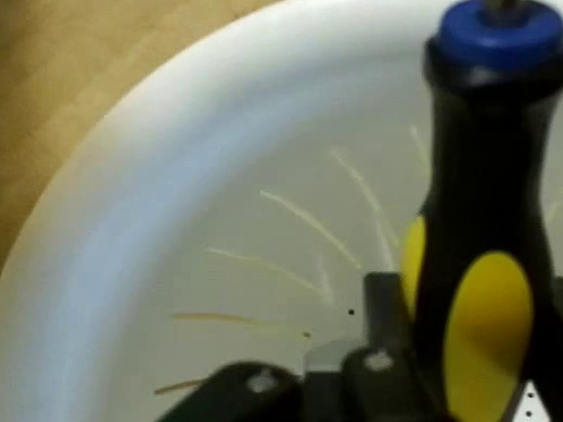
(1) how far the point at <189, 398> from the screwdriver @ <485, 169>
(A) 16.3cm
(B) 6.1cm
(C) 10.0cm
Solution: B
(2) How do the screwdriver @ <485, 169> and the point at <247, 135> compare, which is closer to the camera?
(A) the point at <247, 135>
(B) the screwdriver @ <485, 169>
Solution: B
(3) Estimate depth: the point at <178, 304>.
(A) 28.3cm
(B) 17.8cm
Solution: A
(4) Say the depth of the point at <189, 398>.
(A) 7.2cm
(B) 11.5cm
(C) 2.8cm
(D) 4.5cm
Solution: B
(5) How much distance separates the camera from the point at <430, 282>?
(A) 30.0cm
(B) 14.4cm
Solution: B
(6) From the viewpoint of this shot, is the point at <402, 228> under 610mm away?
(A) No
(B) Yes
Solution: B
